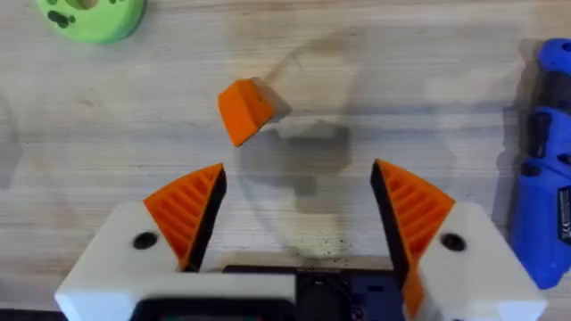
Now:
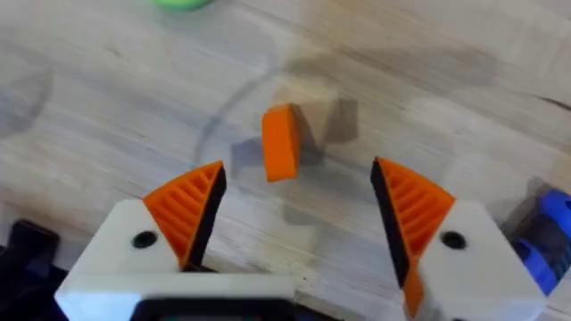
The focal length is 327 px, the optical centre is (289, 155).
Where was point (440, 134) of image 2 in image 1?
[403, 41]
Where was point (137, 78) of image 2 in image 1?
[113, 117]
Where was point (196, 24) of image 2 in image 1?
[139, 46]
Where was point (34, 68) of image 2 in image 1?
[32, 146]
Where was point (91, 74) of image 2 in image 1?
[76, 130]
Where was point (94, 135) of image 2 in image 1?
[100, 182]
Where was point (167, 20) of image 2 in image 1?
[114, 55]
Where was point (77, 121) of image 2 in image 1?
[83, 176]
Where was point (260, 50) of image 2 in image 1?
[201, 43]
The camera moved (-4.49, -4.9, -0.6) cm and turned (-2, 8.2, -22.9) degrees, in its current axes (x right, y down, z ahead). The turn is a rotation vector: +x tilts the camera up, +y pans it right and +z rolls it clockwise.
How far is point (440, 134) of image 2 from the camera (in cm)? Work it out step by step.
In image 1: (403, 41)
Lens distortion: small
Without the rotation = (403, 41) rotated by (2, -8.2, 22.9) degrees = (390, 77)
Parallax in y = 77 - 134 = -57 px
Pixels from centre = 77 - 155 = -78 px
Depth = (focal length * move down - pixels from centre * move ahead) / parallax = (327 * (-4.9) - (-78) * (-0.6)) / (-57) = (-1602.3 - 46.8) / (-57) = -1649.1 / (-57) = 28.9 cm
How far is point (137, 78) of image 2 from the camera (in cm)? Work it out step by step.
In image 1: (113, 117)
Lens distortion: small
Without the rotation = (113, 117) rotated by (2, -8.2, 22.9) degrees = (82, 20)
Parallax in y = 20 - 78 = -58 px
Pixels from centre = 20 - 155 = -135 px
Depth = (focal length * move down - pixels from centre * move ahead) / parallax = (327 * (-4.9) - (-135) * (-0.6)) / (-58) = (-1602.3 - 81) / (-58) = -1683.3 / (-58) = 29.0 cm
